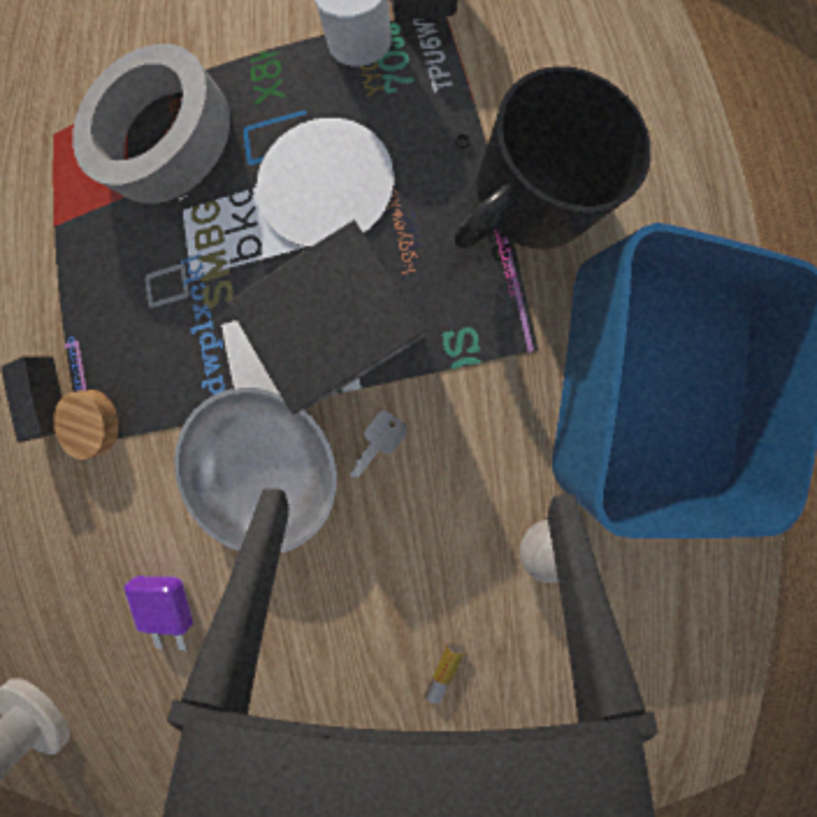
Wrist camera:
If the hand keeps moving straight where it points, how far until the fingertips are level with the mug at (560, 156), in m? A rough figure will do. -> Roughly 0.25 m
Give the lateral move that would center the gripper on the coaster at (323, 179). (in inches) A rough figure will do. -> Left: 3 in
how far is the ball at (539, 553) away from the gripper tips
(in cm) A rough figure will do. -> Roughly 18 cm
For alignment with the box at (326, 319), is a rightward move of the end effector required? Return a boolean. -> False
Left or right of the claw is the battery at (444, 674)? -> Right
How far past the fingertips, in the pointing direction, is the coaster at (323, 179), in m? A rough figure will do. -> Roughly 0.24 m
